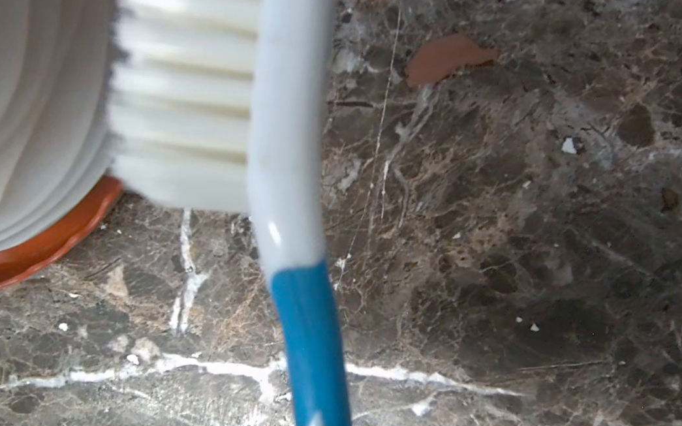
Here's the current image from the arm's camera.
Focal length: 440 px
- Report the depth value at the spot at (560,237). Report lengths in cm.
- 20.8 cm
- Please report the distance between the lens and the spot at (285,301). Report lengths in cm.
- 6.8 cm
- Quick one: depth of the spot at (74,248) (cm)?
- 21.8 cm
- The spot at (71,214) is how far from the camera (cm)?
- 20.4 cm
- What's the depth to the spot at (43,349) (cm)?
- 21.5 cm
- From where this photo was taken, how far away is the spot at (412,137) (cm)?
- 21.5 cm
